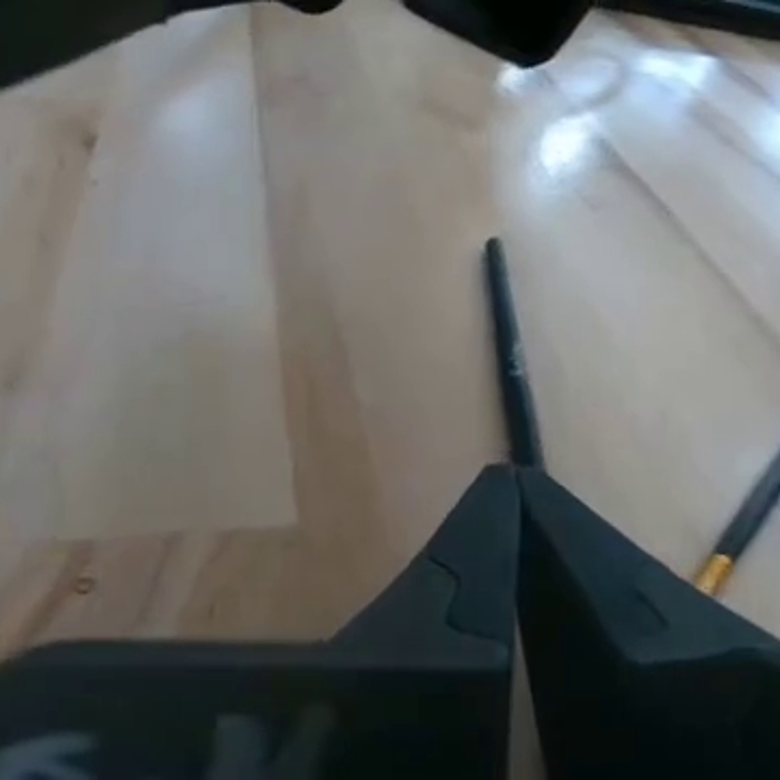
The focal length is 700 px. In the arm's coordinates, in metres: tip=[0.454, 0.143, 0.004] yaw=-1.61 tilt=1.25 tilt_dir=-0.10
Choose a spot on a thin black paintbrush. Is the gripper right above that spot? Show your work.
Thin black paintbrush: pixel (510, 356)
Going straight down, the gripper lands at: (497, 579)
Error right in the picture ≈ 0.005 m
Error up in the picture ≈ 0.058 m
Picture right, in the arm's axes = (cos(yaw), sin(yaw)) = (cos(-1.61), sin(-1.61)) = (-0.039, -0.999)
Picture up, in the arm's axes = (-sin(yaw), cos(yaw)) = (0.999, -0.039)
Move = error right × picture right + error up × picture up = 0.005 × (-0.039, -0.999) + 0.058 × (0.999, -0.039) = (0.058, -0.007) m
Goal = tip + move = (0.454, 0.143) + (0.058, -0.007) = (0.512, 0.136) m
Length of the move = √(0.058² + (-0.007)²) = 0.058 m
Lined up (within 0.02 m)? 0.058 ≥ 0.02, so no
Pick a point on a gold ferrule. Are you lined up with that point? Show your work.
Gold ferrule: pixel (713, 573)
Going straight down, the gripper lands at: (497, 579)
Error right in the picture ≈ 0.042 m
Error up in the picture ≈ 0.007 m
Picture right, in the arm's axes = (cos(yaw), sin(yaw)) = (cos(-1.61), sin(-1.61)) = (-0.039, -0.999)
Picture up, in the arm's axes = (-sin(yaw), cos(yaw)) = (0.999, -0.039)
Move = error right × picture right + error up × picture up = 0.042 × (-0.039, -0.999) + 0.007 × (0.999, -0.039) = (0.005, -0.042) m
Goal = tip + move = (0.454, 0.143) + (0.005, -0.042) = (0.459, 0.101) m
Length of the move = √(0.005² + (-0.042)²) = 0.042 m
Lined up (within 0.02 m)? 0.042 ≥ 0.02, so no
